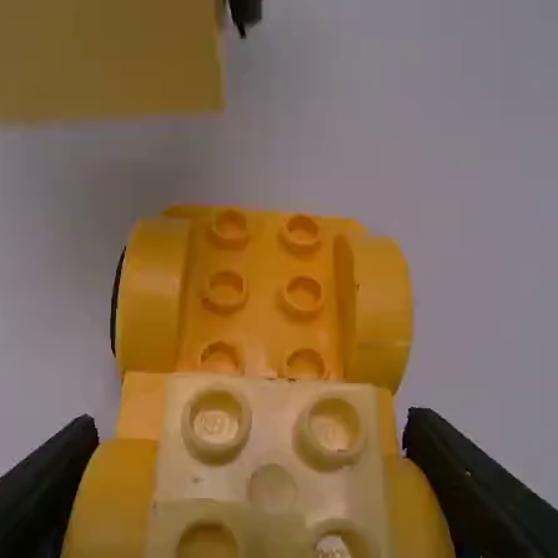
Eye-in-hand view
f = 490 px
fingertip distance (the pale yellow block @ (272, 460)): 0.027 metres
